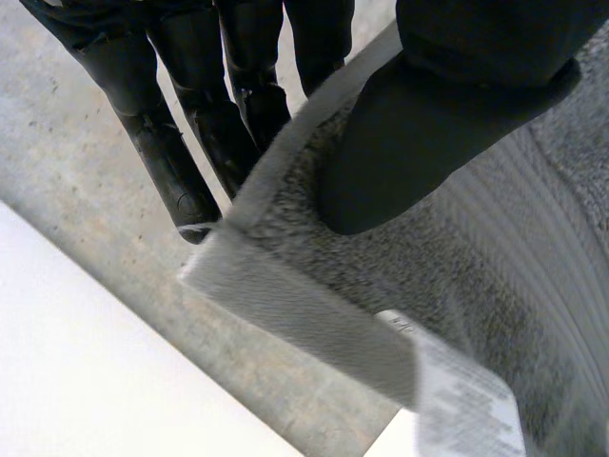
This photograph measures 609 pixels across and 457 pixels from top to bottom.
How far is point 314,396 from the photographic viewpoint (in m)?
0.67

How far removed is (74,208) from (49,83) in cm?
23.6

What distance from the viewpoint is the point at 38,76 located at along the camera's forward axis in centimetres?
67.7

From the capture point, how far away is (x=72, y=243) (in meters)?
0.67

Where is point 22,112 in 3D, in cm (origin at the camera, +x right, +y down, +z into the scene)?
(-51.7, -21.7, 67.6)

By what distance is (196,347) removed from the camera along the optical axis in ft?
2.20

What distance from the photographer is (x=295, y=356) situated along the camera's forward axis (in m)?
0.67

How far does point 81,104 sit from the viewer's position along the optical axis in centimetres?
67.9

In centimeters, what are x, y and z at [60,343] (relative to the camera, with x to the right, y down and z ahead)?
(-40.7, 18.5, 61.5)

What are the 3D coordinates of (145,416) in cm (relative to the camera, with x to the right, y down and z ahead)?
(-26.3, 30.3, 60.7)

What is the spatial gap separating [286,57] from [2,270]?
23.99 inches

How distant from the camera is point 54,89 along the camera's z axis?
67.8cm

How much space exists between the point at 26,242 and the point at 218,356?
0.39 m

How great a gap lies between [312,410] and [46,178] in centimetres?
64.1

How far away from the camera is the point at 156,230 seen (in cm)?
67.6

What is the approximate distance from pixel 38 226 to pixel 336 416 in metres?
0.64

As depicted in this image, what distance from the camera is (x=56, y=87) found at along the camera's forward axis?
678 millimetres

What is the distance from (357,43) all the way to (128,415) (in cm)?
76.6
